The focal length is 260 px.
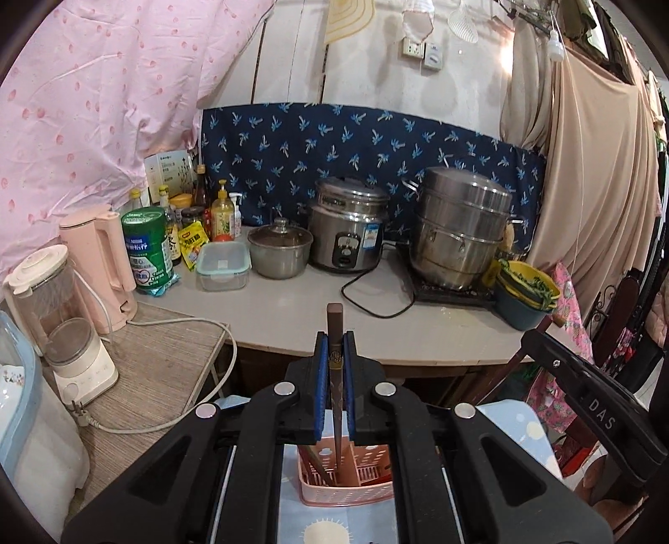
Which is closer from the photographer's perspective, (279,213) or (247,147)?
(247,147)

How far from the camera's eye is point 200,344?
0.42 meters

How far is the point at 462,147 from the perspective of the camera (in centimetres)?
81.3

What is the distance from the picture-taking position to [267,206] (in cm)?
101.7

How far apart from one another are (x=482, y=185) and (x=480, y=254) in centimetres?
18.8

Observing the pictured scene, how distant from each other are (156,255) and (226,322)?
246 mm

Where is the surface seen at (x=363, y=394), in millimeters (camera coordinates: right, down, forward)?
(9, 39, 75)

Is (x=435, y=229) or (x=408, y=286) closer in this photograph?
(x=435, y=229)

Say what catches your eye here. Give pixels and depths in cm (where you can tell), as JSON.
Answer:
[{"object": "desk", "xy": [292, 314], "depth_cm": 59.0}, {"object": "rice cooker", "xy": [349, 226], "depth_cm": 69.4}, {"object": "brown chopstick", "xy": [334, 334]}, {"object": "small lidded pot", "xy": [280, 247], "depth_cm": 66.1}, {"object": "green tin", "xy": [146, 247], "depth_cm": 48.4}, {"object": "pink utensil basket", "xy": [346, 495]}]

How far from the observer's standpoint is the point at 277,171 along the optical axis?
0.92 metres

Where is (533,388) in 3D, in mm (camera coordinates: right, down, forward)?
(767, 456, 699)

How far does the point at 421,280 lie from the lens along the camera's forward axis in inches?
28.31

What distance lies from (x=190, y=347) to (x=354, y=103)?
0.98 meters

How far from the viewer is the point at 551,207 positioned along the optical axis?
75.4 cm

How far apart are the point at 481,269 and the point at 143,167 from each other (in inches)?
43.69

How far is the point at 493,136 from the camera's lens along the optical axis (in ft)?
2.89

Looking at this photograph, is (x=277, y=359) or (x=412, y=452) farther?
(x=277, y=359)

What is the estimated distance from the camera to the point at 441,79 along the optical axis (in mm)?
782
